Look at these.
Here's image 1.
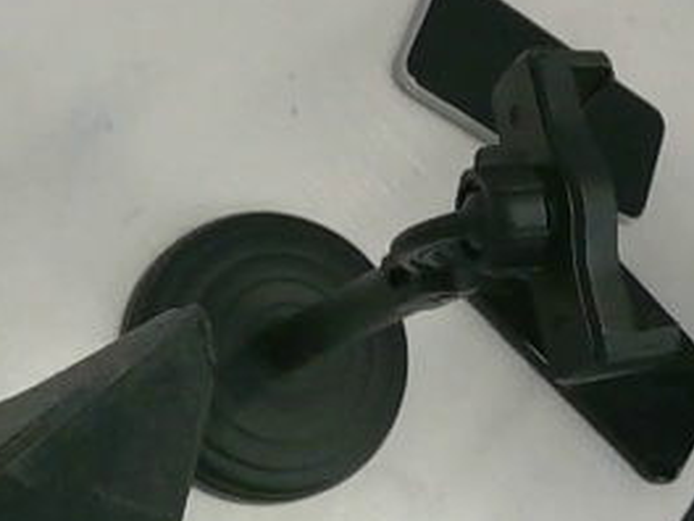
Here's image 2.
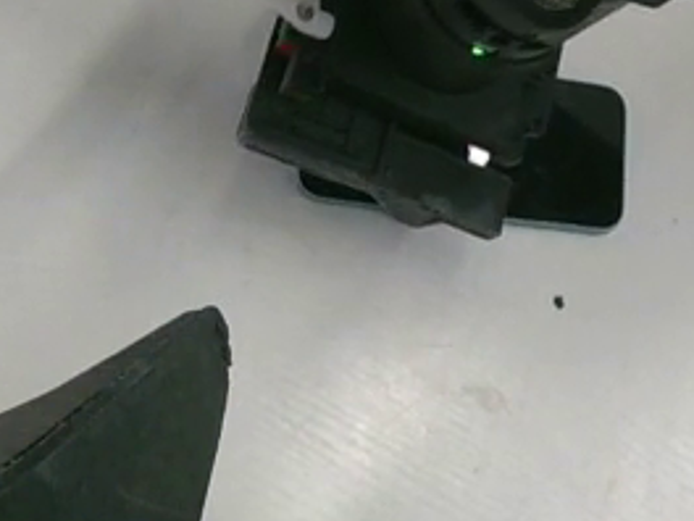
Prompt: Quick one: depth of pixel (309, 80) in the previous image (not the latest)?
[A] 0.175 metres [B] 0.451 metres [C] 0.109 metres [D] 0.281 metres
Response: [B]

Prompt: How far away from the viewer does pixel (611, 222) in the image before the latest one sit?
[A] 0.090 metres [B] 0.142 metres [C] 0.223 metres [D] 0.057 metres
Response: [C]

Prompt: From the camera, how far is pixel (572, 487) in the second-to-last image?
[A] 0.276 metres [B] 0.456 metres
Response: [B]

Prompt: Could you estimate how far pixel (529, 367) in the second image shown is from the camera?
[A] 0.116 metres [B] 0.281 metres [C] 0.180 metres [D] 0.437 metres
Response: [D]

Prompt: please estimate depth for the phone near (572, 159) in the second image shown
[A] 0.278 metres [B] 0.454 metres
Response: [B]

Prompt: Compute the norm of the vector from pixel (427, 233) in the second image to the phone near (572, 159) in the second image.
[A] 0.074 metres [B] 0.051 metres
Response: [A]

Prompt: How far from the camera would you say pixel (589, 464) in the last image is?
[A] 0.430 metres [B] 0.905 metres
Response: [A]

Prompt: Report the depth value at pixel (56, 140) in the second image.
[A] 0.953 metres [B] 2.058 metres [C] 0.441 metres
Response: [C]

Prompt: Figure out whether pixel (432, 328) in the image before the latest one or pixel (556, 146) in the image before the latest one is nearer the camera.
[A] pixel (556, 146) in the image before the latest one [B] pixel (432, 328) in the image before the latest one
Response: [A]

